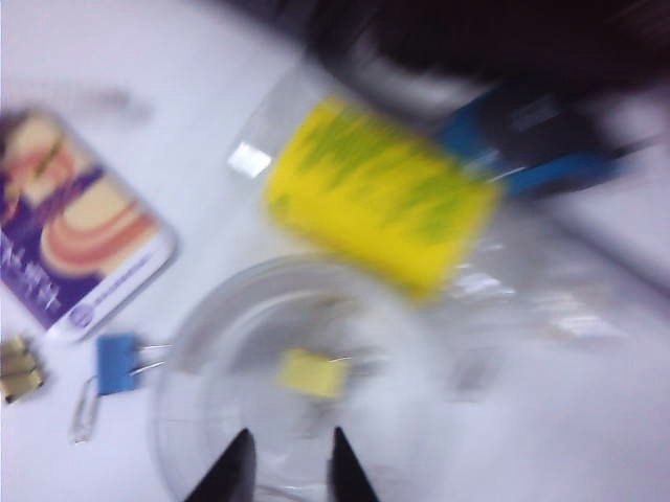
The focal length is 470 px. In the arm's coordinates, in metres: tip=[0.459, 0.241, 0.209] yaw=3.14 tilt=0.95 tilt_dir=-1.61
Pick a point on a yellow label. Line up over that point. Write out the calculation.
Yellow label: pixel (359, 183)
Spot straight below the gripper: (310, 444)
Offset right in the image ~ 0.016 m
Offset up in the image ~ 0.093 m
Image right, in the arm's axes = (cos(yaw), sin(yaw)) = (cos(3.14), sin(3.14)) = (-1.000, 0.002)
Image up, in the arm's axes = (-sin(yaw), cos(yaw)) = (-0.002, -1.000)
Move = offset right * image right + offset up * image up = 0.016 * (-1.000, 0.002) + 0.093 * (-0.002, -1.000) = (-0.016, -0.093) m
Goal = tip + move = (0.459, 0.241) + (-0.016, -0.093) = (0.443, 0.148) m
Distance to move = sqrt((-0.016)**2 + (-0.093)**2) = 0.094 m
Lined up before the move (within 0.02 m)? 0.094 >= 0.02, so no
